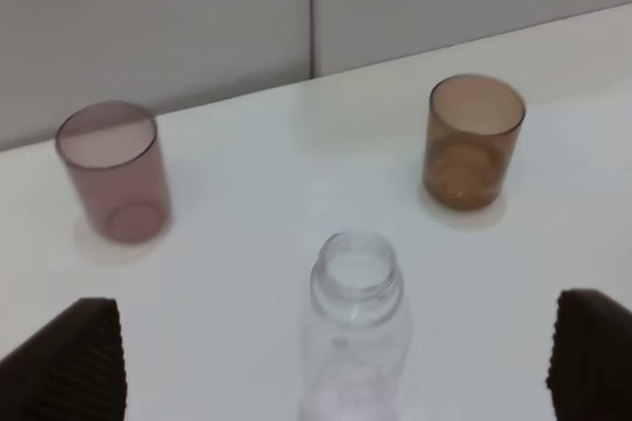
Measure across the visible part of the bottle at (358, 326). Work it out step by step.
True size ~ 7.3 cm
Edge pixels: (302, 324), (412, 328)
Size in pixels = sqrt((412 - 302)**2 + (328 - 324)**2) = 110 px
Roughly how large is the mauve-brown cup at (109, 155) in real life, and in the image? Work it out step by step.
True size ~ 10.3 cm
Edge pixels: (100, 104), (126, 243)
Size in pixels = sqrt((126 - 100)**2 + (243 - 104)**2) = 141 px
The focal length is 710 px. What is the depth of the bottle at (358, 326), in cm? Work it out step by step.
Depth = focal length * true size / size in pixels = 710 * 7.3 / 110 = 47.1 cm
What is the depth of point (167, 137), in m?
0.611
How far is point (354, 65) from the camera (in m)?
0.698
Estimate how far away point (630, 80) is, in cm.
66.3
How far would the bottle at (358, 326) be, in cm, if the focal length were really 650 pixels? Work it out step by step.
Depth = focal length * true size / size in pixels = 650 * 7.3 / 110 = 43.1 cm
